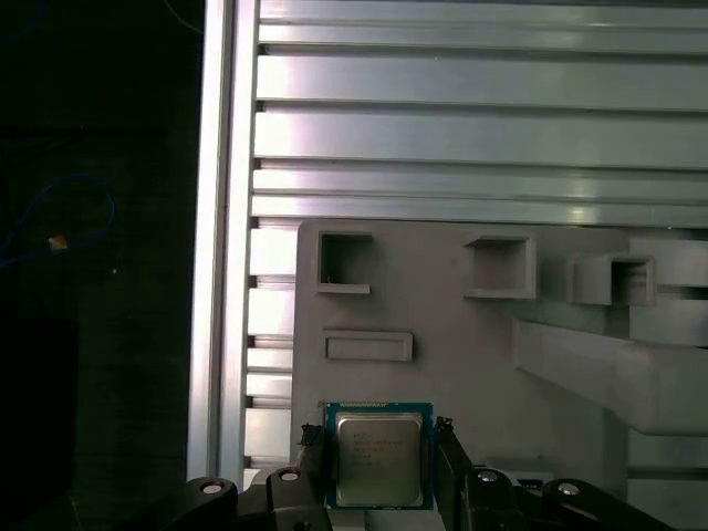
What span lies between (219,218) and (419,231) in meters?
0.134

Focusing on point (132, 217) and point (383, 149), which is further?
point (132, 217)

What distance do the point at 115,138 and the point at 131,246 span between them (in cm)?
30.0

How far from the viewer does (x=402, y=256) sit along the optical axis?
286mm

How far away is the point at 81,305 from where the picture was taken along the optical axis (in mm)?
1167

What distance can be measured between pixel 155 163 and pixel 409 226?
1.101 m

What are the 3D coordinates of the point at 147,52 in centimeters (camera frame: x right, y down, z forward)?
(-57.1, -60.2, 119.5)

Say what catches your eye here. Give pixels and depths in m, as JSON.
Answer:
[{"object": "grey fixture", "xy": [465, 333], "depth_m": 0.284}, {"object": "cpu", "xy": [376, 455], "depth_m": 0.141}]

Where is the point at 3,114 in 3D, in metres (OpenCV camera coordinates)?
(-0.962, -0.429, 1.187)

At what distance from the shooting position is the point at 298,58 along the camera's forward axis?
298mm

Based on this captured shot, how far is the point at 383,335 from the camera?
27.3cm

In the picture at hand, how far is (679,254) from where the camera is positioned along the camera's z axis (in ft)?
0.955

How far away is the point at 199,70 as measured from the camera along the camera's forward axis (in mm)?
1192

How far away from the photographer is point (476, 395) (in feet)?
0.926

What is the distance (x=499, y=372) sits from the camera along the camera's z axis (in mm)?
283

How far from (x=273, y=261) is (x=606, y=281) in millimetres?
202

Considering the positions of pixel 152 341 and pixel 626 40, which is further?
pixel 152 341

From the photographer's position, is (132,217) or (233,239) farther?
(132,217)
